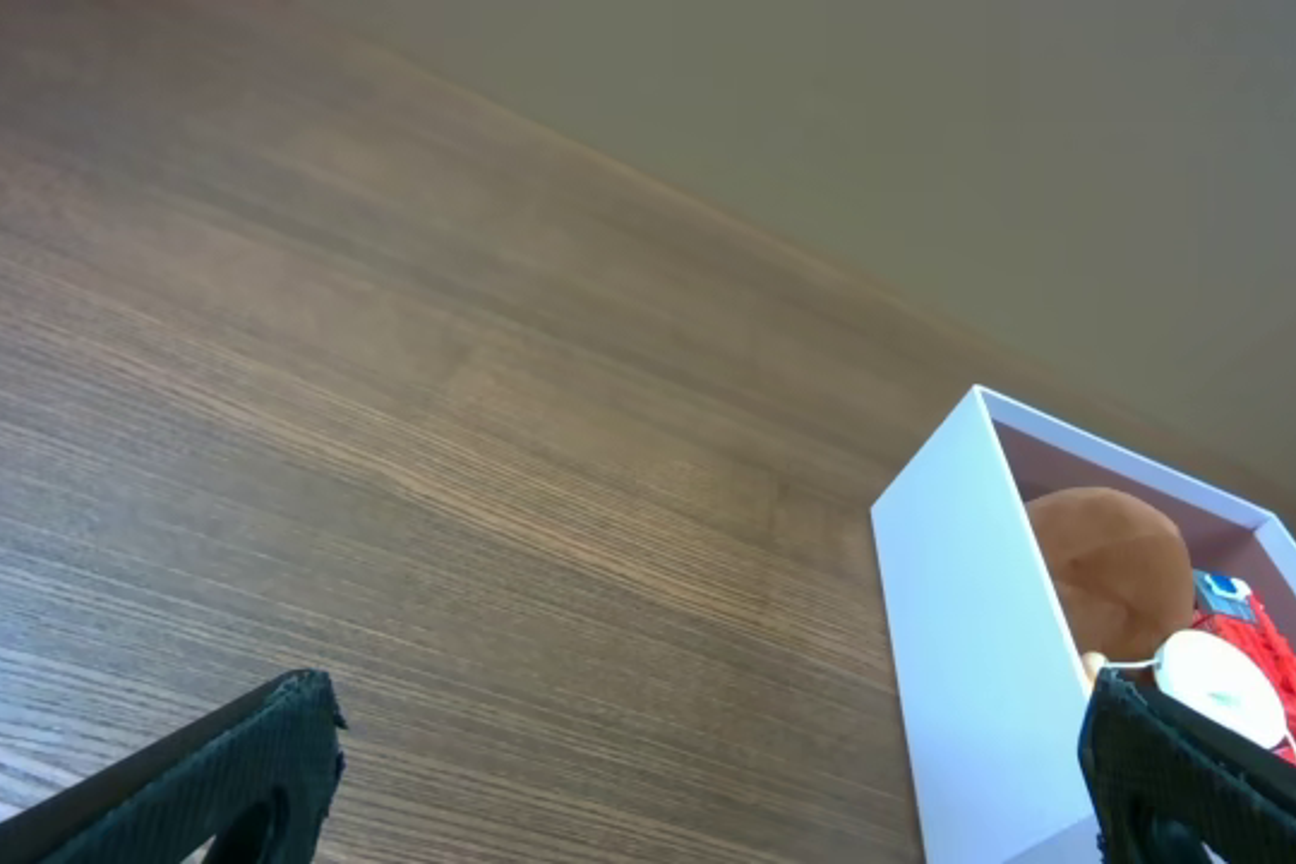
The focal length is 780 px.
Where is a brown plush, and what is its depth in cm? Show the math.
Pixel: (1110, 541)
Opposite edges: (1091, 488), (1152, 653)
Size in pixels = √((1152 − 1091)² + (653 − 488)²) = 176 px
Real size ≈ 7.3 cm
Distance = focal length × real size ÷ size in pixels = 780 × 7.3 ÷ 176 = 32.4 cm
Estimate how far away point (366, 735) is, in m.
0.228
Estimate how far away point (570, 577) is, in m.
0.299
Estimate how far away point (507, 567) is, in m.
0.290
